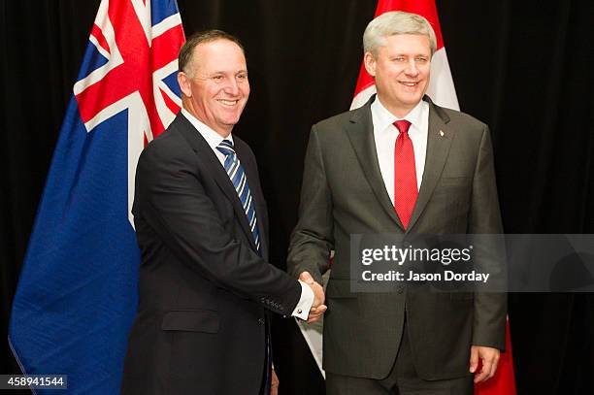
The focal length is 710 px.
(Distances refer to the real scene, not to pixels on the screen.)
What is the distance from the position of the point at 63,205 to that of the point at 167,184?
100cm

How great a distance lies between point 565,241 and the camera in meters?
3.59

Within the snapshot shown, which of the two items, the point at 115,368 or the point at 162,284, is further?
the point at 115,368

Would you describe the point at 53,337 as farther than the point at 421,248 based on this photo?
Yes

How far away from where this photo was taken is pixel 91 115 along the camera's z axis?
294cm

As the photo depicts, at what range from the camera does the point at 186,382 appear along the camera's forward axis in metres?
2.11

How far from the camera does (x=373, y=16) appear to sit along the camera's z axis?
339cm

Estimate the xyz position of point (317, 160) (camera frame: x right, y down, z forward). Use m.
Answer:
(0.07, -0.12, 2.36)

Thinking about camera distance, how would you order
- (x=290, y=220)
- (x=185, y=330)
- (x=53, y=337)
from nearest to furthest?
(x=185, y=330), (x=53, y=337), (x=290, y=220)

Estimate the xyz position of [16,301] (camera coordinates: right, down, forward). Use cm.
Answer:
(-115, 43, 289)

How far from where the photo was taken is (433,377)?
2.20 metres

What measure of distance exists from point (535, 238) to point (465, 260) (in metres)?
1.44

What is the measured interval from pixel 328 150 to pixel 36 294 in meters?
1.40

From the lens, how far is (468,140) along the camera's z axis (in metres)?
2.28

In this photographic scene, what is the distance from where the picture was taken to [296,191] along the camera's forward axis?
3.47m

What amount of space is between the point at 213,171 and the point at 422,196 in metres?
0.65

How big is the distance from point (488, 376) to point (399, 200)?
2.08 ft

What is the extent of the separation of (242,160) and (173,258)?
44cm

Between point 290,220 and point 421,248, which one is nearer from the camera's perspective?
point 421,248

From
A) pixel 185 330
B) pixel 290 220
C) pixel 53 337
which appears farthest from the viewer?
pixel 290 220

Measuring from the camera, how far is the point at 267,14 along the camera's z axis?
3.36 metres

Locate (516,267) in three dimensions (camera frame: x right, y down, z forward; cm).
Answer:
(110, 35, 353)

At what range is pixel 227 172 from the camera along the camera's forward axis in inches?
88.9
